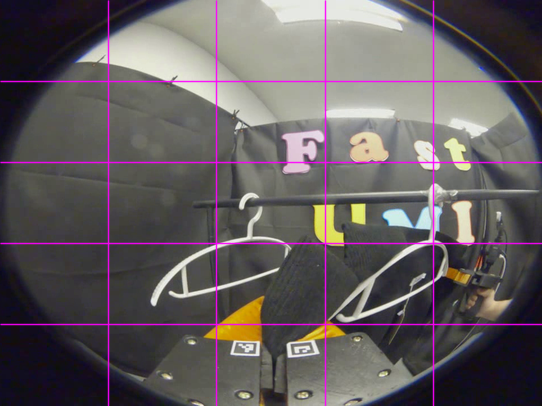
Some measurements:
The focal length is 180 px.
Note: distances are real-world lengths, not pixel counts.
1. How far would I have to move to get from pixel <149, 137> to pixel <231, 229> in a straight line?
I'd say 79 centimetres.
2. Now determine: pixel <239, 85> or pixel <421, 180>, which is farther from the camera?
The farther one is pixel <239, 85>.
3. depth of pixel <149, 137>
70 centimetres from the camera.
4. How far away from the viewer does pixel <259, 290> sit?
About 91 centimetres from the camera.
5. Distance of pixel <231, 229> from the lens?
The depth is 111 centimetres.
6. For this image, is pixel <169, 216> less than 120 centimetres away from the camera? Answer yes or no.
Yes.
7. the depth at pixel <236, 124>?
Roughly 143 centimetres from the viewpoint.
